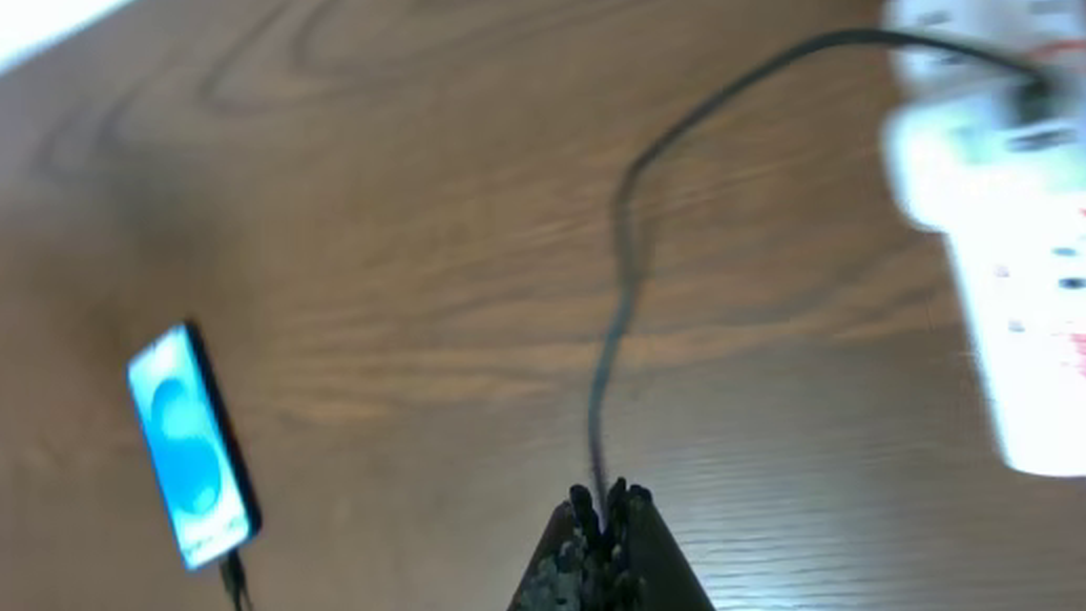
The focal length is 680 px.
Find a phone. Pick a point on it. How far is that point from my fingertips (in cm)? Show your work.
Where the fingertips would meet: pixel (579, 555), depth ≈ 9.5 cm
Phone: pixel (183, 420), depth ≈ 47.4 cm
Ahead = object depth - fingertip depth = 47.4 - 9.5 = 37.9 cm
Right of the fingertips ≈ -27.8 cm
Down from the fingertips ≈ 4.6 cm
Straight-line distance = √(ahead² + right² + down²) = √(37.9² + (-27.8)² + 4.6²) = 47.2 cm
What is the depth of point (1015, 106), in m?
0.240
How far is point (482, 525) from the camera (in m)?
0.387
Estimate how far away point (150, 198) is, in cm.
51.1
